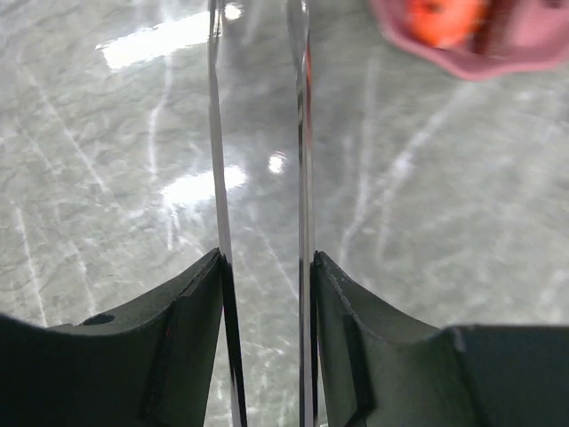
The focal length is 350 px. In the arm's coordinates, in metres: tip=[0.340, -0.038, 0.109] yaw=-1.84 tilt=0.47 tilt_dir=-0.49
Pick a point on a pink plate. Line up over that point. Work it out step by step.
Pink plate: at (538, 37)
Going straight down, the gripper lands at: (260, 182)
Error right in the picture ≈ 0.166 m
Error up in the picture ≈ 0.089 m
Picture right, in the arm's axes = (cos(yaw), sin(yaw)) = (cos(-1.84), sin(-1.84)) = (-0.266, -0.964)
Picture up, in the arm's axes = (-sin(yaw), cos(yaw)) = (0.964, -0.266)
Move = error right × picture right + error up × picture up = 0.166 × (-0.266, -0.964) + 0.089 × (0.964, -0.266) = (0.042, -0.184) m
Target = tip + move = (0.340, -0.038) + (0.042, -0.184) = (0.382, -0.222) m
Distance to move = √(0.042² + (-0.184)²) = 0.189 m
Lined up to begin with (within 0.02 m)? 0.189 ≥ 0.02, so no
